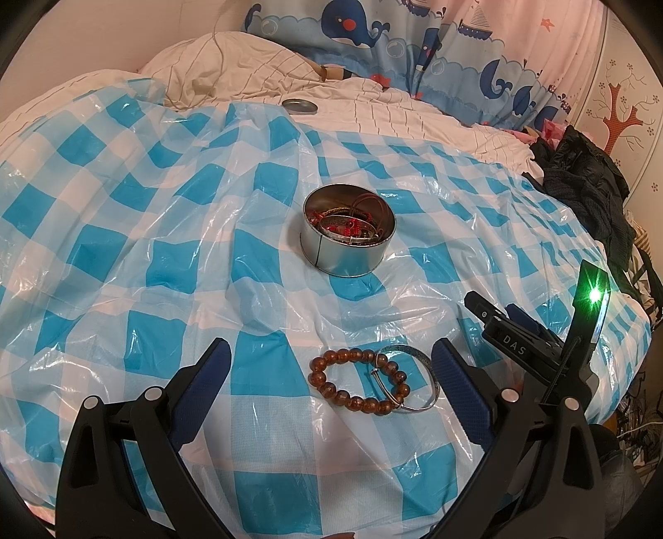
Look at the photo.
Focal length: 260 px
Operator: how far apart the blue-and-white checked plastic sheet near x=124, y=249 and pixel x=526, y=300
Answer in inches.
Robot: 20.1
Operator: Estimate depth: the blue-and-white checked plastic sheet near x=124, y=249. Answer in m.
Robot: 0.200
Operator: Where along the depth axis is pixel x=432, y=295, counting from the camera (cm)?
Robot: 25.9
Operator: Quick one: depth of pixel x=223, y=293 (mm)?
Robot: 219
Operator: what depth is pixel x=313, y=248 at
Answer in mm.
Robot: 255
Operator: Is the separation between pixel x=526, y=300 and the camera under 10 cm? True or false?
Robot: false
